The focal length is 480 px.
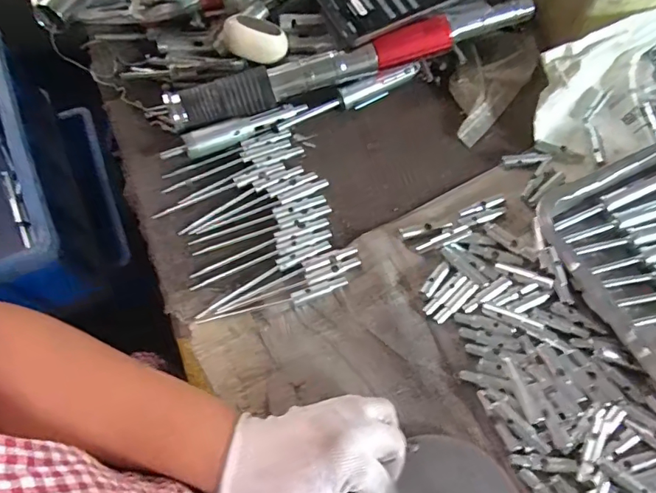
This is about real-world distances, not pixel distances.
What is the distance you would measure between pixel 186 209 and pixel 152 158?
0.215 feet

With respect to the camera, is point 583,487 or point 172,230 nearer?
point 583,487

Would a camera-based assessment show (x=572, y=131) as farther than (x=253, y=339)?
Yes

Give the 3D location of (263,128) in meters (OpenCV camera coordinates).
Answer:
(-0.064, -0.119, 0.490)

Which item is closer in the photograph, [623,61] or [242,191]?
[242,191]

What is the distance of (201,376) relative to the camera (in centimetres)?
38.8

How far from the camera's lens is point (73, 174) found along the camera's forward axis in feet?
2.326

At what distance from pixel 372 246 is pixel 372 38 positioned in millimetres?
215

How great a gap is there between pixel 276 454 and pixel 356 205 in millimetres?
243

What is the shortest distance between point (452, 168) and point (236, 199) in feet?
0.722

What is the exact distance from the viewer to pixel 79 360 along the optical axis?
0.341m

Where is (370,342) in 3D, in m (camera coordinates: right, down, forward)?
(0.036, 0.081, 0.398)

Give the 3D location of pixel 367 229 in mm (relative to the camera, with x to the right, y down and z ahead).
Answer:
(38, -16, 452)

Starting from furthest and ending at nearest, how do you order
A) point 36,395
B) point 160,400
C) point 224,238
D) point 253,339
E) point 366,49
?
point 366,49
point 224,238
point 253,339
point 160,400
point 36,395

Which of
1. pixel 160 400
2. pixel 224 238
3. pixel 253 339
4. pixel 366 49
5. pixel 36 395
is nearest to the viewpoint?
pixel 36 395

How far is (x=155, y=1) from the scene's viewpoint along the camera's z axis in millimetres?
490

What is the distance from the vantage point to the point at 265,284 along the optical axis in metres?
0.421

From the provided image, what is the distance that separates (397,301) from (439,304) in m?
0.037

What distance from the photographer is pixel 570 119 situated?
1.673ft

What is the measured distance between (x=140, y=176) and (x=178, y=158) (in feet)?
0.127

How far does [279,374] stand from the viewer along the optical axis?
0.388 meters

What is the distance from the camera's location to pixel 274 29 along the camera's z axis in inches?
19.48

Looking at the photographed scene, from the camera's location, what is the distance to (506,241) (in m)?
0.428
